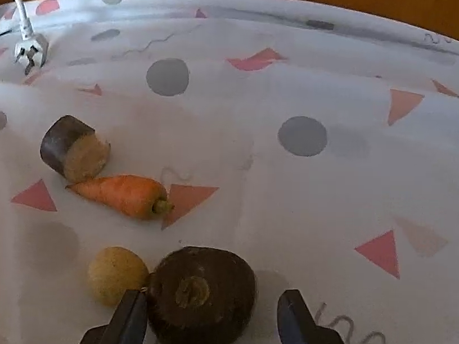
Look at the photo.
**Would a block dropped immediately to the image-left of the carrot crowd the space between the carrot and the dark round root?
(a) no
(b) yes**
(a)

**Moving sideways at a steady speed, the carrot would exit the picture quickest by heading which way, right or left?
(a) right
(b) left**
(b)

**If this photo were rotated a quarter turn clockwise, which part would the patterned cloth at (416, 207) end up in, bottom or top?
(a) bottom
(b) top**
(a)

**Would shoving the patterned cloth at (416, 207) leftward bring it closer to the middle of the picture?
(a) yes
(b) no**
(a)

